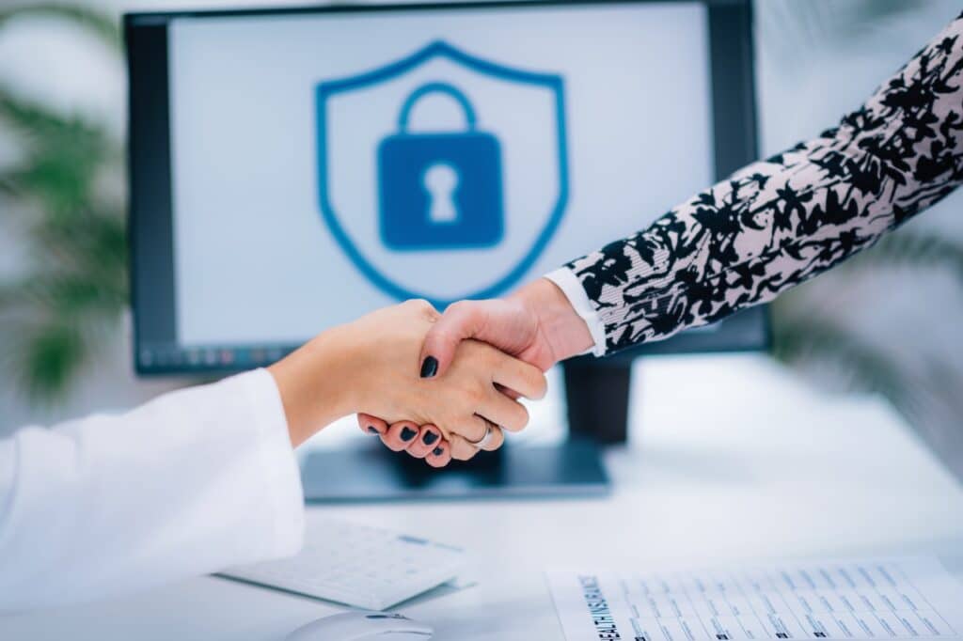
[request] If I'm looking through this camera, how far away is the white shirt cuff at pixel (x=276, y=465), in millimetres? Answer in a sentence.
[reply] It's about 811 millimeters away.
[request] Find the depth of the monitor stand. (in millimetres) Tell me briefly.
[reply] Somewhere near 1153 millimeters.
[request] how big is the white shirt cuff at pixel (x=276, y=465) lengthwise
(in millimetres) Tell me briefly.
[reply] 112 millimeters, roughly.
